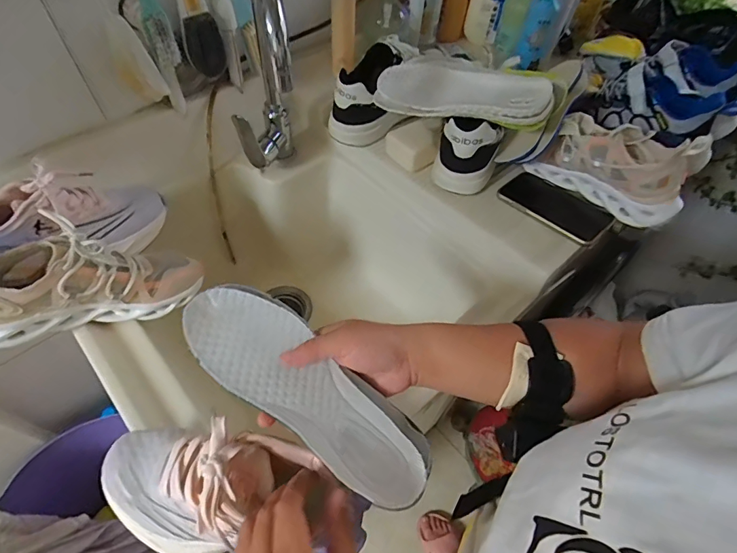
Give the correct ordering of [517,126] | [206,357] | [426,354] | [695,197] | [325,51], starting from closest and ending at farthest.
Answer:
[206,357] < [426,354] < [517,126] < [325,51] < [695,197]

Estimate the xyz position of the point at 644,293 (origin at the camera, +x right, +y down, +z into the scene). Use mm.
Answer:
(1007, 61, 1514)

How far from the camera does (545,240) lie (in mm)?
575

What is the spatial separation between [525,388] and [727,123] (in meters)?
0.632

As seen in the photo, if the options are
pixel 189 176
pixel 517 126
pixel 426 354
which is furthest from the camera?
pixel 189 176

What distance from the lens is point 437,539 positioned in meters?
1.153

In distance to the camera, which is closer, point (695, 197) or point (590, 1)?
point (590, 1)

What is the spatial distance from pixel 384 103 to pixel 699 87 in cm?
52.6

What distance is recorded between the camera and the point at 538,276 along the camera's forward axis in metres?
0.554

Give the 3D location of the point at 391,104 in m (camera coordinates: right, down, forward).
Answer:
(0.034, -0.249, 0.604)

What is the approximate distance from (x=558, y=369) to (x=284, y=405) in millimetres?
226

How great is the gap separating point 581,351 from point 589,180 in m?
0.361

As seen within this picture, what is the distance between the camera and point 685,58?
71.6 cm

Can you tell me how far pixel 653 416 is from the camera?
0.800 ft

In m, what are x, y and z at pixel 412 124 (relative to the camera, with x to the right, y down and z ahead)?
(0.071, -0.243, 0.664)

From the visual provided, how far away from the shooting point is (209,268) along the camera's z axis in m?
0.830

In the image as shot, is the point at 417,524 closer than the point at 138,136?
No

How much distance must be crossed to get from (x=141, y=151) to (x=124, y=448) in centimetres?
45.6

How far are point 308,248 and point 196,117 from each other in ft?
1.094

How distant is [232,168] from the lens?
71.2 cm

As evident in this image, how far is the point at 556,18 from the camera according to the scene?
74.9 centimetres

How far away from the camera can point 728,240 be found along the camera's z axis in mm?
1221

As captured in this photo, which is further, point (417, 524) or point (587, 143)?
point (417, 524)
